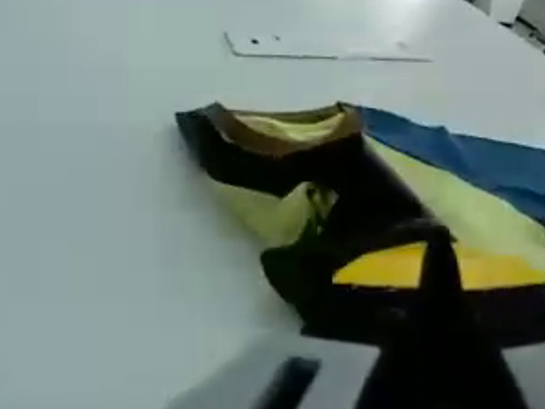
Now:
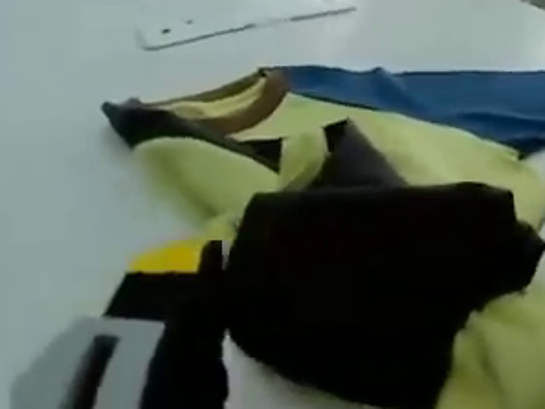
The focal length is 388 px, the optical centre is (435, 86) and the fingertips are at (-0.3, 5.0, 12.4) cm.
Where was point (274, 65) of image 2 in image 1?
[351, 102]
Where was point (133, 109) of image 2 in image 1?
[212, 115]
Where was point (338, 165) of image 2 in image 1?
[393, 212]
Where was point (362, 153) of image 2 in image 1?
[417, 204]
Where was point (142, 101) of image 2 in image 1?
[223, 107]
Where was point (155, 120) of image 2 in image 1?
[229, 131]
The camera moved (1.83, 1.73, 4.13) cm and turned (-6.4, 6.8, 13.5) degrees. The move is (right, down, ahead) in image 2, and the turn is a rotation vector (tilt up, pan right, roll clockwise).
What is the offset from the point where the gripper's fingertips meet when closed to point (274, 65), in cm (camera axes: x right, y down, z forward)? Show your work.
Match in image 1: (351, 102)
Lens distortion: too large to triangulate
Estimated depth ≈ 33.8 cm
Right of the camera ≈ -15.0 cm
Down from the camera ≈ -2.0 cm
Offset = (right, down, depth) - fingertips = (-15.0, -2.0, 33.8) - (-0.3, 5.0, 12.4) = (-14.7, -7.0, 21.4) cm
If I closed now, would that point be between the fingertips? no
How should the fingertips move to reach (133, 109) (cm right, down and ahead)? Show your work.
Match in image 1: (212, 115)
Lens distortion: too large to triangulate
Estimated depth ≈ 19.6 cm
Right of the camera ≈ -19.8 cm
Down from the camera ≈ 1.5 cm
Offset = (right, down, depth) - fingertips = (-19.8, 1.5, 19.6) - (-0.3, 5.0, 12.4) = (-19.5, -3.5, 7.2) cm
If I closed now, would that point be between the fingertips? no
